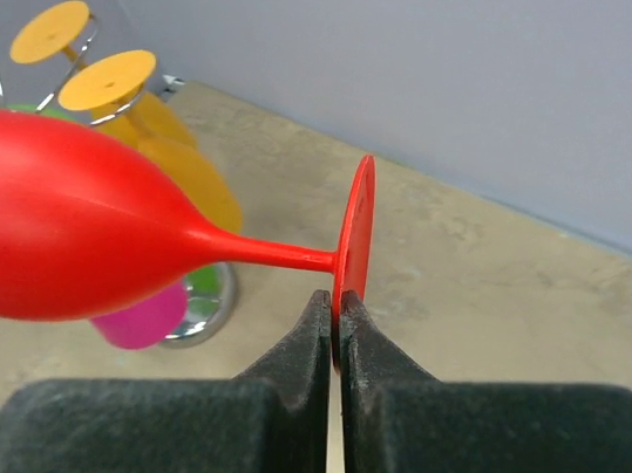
In this image, the depth of the spot at pixel <29, 81> is roughly 72 cm.
In this image, the depth of the spot at pixel <15, 143> is roughly 15 cm.
In this image, the depth of the spot at pixel <218, 351> is roughly 59 cm.
In this image, the depth of the spot at pixel <101, 440> is roughly 3 cm.
